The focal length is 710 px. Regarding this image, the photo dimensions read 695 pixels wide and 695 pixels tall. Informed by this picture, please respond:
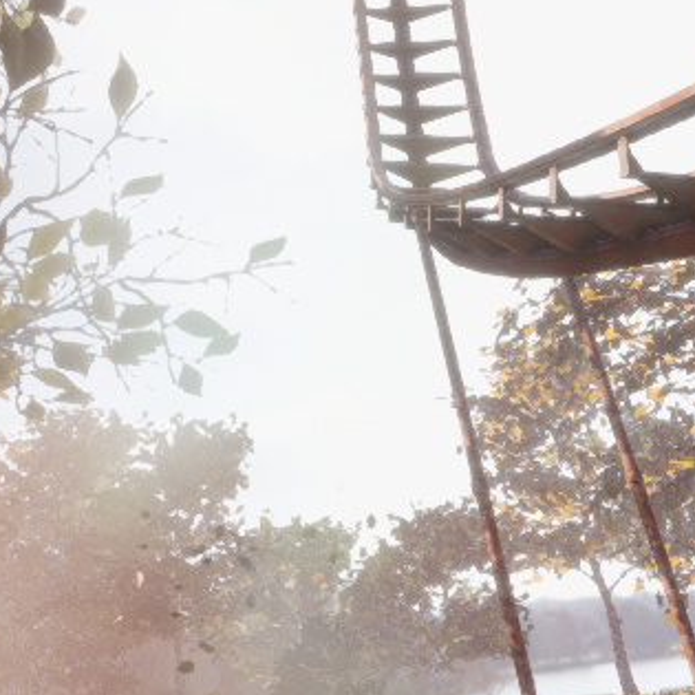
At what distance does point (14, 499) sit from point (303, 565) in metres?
24.8

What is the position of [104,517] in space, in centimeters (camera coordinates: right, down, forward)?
(-2098, 1447, 5932)

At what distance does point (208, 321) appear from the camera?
1058cm

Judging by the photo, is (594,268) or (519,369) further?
(519,369)

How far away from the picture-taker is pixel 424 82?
1503 centimetres

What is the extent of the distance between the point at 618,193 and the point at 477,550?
55.0 m

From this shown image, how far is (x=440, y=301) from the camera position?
9.60 metres

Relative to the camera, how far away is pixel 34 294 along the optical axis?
27.0ft

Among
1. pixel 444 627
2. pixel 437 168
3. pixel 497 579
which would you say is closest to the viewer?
pixel 497 579

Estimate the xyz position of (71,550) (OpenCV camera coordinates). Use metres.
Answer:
(-25.65, 18.65, 63.75)

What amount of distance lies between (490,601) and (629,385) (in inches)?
1245

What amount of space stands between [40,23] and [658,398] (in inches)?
1501

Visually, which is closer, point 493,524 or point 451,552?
point 493,524

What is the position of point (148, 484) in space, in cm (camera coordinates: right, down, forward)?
(-1617, 1093, 5595)

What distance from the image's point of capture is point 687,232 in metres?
7.08

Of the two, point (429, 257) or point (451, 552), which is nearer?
point (429, 257)

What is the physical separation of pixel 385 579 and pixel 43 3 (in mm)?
63468

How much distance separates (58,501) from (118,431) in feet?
31.2

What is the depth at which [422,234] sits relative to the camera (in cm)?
1003

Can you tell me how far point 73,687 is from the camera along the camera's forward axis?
237 feet

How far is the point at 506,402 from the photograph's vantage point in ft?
214

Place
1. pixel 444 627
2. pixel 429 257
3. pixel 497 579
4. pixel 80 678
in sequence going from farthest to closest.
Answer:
pixel 80 678, pixel 444 627, pixel 429 257, pixel 497 579

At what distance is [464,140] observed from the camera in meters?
14.2
